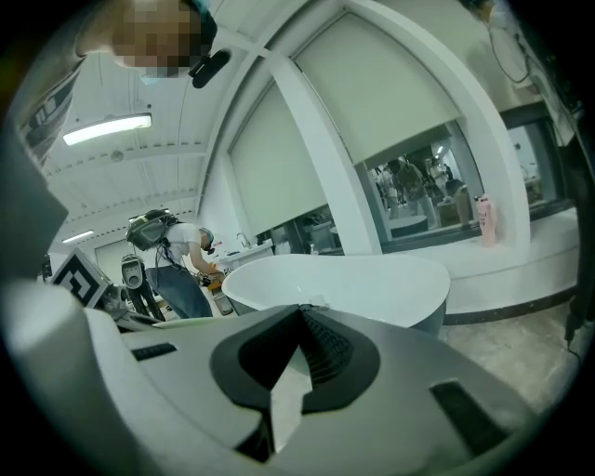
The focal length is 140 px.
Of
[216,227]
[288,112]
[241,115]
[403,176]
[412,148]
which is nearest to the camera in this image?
[412,148]

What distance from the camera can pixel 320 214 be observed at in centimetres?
157.2

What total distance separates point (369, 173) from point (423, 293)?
2.951ft

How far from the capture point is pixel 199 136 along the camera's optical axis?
5.922 ft

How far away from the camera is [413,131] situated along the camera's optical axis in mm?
561

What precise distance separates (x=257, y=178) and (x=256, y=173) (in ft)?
0.250

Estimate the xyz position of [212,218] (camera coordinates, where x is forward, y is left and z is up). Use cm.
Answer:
(322.7, 217.2, 47.3)

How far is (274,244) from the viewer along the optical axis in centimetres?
209.5

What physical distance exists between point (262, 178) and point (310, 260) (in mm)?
1171

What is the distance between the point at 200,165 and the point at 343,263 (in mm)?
3464

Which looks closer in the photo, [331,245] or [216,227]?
[331,245]

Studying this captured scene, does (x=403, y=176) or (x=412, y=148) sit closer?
(x=412, y=148)

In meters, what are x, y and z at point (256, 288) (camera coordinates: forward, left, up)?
(1.026, 0.325, -0.401)

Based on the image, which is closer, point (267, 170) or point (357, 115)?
point (357, 115)

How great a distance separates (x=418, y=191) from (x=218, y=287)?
3905 millimetres

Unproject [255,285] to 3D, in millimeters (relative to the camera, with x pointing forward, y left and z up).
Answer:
(1042, 337, -385)

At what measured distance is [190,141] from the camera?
1.812 m

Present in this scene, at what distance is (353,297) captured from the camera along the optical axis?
0.826 metres

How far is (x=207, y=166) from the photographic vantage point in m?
2.504

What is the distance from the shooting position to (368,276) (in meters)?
0.765

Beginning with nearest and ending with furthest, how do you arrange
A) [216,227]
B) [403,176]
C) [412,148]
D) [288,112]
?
[412,148]
[403,176]
[288,112]
[216,227]

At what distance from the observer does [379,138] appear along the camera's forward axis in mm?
710

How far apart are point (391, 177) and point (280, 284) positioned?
122.5 centimetres
